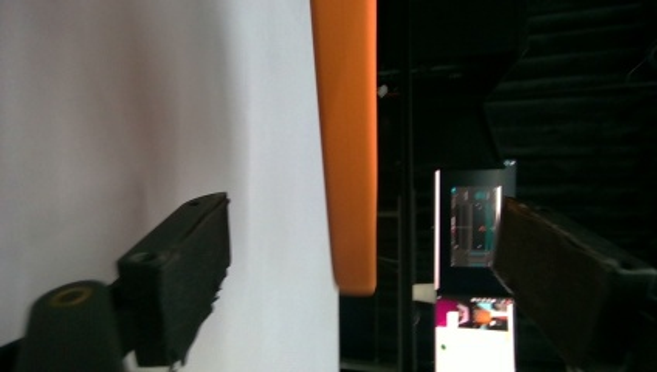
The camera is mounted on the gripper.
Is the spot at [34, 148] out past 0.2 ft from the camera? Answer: yep
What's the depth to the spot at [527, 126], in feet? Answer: 7.2 ft
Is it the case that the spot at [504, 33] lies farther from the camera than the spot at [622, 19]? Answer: nope
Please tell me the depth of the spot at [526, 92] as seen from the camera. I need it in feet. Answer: 7.1 ft
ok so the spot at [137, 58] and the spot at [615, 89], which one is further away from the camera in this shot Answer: the spot at [615, 89]
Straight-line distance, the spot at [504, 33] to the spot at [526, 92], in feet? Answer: 3.8 ft
